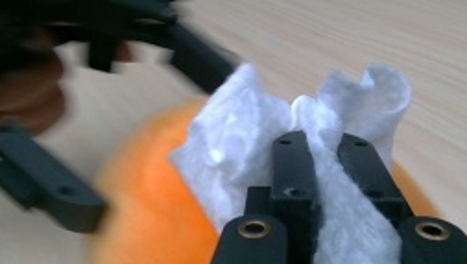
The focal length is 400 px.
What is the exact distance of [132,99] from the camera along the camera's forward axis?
1.221 feet

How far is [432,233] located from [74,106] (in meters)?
0.36

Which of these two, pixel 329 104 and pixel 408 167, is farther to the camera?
pixel 408 167

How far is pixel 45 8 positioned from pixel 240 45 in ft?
0.86

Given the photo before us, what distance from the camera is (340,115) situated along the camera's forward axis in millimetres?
122

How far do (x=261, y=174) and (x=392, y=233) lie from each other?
37 mm

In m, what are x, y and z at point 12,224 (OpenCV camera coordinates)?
(-0.141, 0.060, 0.274)

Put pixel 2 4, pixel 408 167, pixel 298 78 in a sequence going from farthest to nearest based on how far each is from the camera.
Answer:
pixel 298 78 > pixel 408 167 > pixel 2 4

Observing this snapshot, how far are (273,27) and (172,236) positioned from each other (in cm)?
36.2

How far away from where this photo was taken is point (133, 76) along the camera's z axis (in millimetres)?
406

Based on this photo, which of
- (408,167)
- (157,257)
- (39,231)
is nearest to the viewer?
(157,257)

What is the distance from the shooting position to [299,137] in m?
0.10

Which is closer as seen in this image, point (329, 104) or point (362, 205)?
point (362, 205)

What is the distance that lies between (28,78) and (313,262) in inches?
6.56

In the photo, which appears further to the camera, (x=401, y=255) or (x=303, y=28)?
(x=303, y=28)

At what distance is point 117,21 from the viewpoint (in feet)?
0.58

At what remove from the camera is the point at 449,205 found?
210 mm

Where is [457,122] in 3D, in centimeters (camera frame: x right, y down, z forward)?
(15.4, -0.6, 26.0)

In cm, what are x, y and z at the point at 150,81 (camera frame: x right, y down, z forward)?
(-7.7, -4.7, 39.1)

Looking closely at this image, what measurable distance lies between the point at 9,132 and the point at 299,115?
9.0cm

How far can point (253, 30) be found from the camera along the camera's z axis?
440 millimetres

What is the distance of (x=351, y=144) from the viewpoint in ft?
0.33

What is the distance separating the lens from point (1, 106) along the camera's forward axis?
188mm
